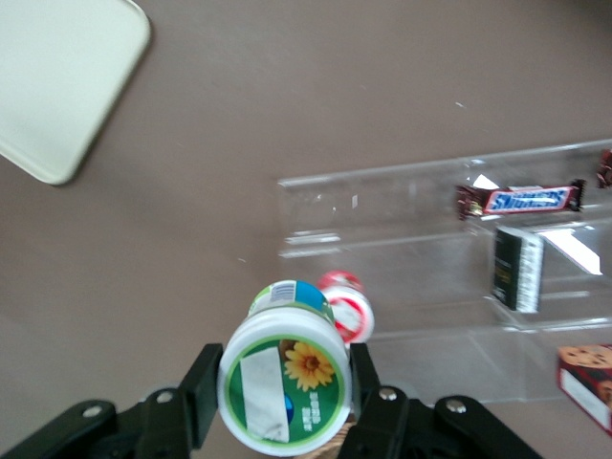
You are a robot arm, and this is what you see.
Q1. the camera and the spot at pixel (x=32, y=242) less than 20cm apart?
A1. no

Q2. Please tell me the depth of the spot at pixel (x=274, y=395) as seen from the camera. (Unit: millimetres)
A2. 140mm

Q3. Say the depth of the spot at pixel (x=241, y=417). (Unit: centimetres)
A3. 14.0cm

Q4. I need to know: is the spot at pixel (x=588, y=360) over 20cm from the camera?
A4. yes

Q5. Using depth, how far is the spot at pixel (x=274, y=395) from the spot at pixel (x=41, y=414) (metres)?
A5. 0.617m

